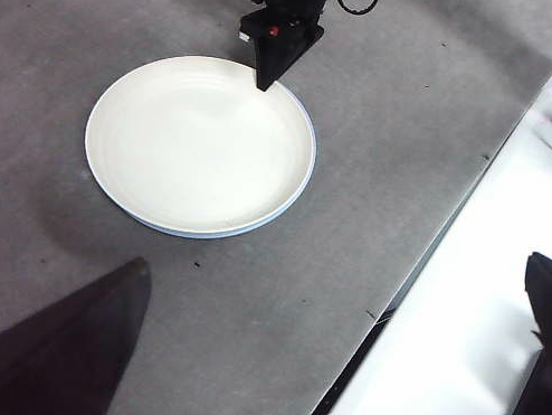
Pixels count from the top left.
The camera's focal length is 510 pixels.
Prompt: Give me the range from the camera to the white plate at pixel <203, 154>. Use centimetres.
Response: 49.8 cm

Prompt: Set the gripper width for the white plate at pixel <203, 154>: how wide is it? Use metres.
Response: 0.211 m

